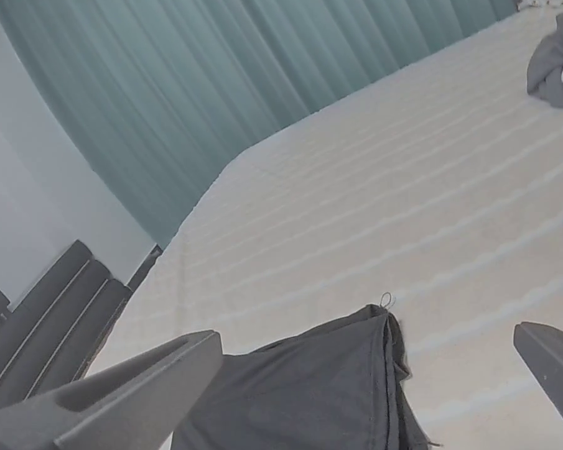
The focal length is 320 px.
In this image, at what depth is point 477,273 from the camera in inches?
12.72

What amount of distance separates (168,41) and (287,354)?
189.8 centimetres

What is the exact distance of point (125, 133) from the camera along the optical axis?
2.15m

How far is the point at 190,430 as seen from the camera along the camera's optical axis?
0.40 m

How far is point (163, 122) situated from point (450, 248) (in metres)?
2.05

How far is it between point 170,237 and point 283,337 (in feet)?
7.77

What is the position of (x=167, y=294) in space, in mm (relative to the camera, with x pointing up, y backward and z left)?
(-173, -807, 283)

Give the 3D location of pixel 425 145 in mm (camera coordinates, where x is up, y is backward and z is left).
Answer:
(160, -603, -293)

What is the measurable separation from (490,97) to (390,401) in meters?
0.65

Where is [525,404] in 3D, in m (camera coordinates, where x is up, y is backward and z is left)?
(-0.158, -0.201, -0.187)

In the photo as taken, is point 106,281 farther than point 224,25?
Yes

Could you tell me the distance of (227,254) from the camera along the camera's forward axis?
778mm

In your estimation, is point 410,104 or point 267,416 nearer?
point 267,416

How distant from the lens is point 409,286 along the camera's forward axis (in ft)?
1.24

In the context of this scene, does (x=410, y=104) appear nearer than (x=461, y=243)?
No

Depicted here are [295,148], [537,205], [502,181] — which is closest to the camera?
[537,205]

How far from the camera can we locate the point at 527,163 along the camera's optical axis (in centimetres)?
37.8

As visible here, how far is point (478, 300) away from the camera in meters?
0.30

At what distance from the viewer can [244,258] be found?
2.332 ft

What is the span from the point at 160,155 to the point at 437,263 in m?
2.16

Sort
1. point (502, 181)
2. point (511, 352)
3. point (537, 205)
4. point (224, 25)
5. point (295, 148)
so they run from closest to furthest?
1. point (511, 352)
2. point (537, 205)
3. point (502, 181)
4. point (295, 148)
5. point (224, 25)

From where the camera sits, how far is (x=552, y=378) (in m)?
0.06

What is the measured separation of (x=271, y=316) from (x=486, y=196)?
1.211ft
